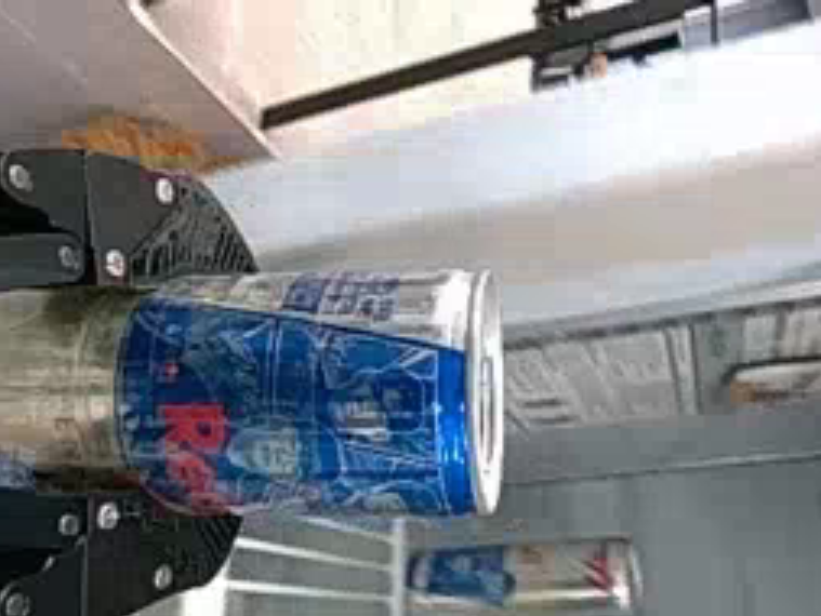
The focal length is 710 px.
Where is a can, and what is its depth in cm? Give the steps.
Position in the image: (517, 588)
Edge pixels: (407, 595), (637, 583)
Span in the image = √((637 - 407)² + (595 - 583)²) = 230 px
Physical span ≈ 13.2 cm
Depth = focal length × physical span / span in the image = 710 × 13.2 / 230 = 40.7 cm
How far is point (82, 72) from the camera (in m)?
1.10
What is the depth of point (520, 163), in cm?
20.8
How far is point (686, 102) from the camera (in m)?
0.20
